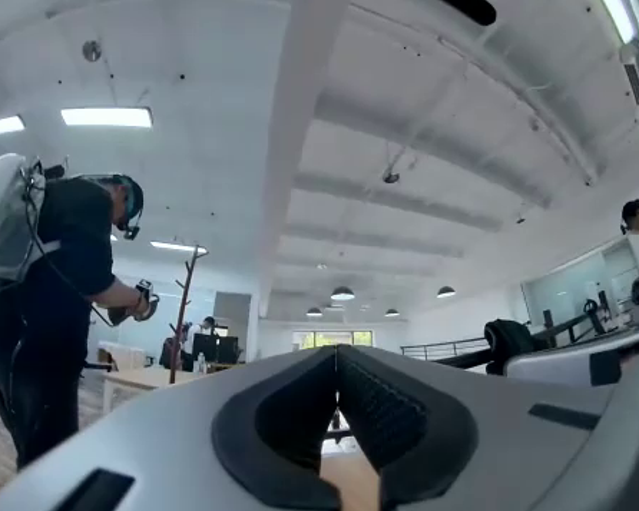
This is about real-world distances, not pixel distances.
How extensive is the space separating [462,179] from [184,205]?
5.599 metres

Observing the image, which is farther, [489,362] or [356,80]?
[356,80]

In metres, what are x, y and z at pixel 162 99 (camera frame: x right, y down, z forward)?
(-2.081, -1.985, 2.093)

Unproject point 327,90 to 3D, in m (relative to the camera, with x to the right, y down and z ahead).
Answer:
(0.067, -1.931, 2.146)

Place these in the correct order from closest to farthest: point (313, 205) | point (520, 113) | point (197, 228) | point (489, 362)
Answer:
point (489, 362) → point (520, 113) → point (313, 205) → point (197, 228)

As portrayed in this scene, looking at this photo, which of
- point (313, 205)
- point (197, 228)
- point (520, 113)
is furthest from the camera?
point (197, 228)

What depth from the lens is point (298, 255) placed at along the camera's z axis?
19.752 ft

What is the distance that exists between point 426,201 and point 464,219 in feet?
4.295

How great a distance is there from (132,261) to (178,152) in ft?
10.782

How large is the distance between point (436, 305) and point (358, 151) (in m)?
5.801

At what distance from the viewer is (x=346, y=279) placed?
7068 mm

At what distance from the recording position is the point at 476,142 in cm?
254.3

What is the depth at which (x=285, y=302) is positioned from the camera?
7.122 metres

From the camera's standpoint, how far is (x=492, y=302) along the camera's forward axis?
206.50 inches

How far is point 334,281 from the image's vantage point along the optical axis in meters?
7.156

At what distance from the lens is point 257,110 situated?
7.937 ft

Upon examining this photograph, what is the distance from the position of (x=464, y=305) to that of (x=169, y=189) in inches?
326.10

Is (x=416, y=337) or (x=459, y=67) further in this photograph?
(x=416, y=337)

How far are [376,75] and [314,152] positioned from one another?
145.0 centimetres

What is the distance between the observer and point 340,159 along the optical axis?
322.7cm

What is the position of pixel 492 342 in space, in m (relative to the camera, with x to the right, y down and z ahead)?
(0.945, 0.502, 0.955)

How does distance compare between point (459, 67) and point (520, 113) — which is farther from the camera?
point (520, 113)

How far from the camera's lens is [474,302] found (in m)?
5.640
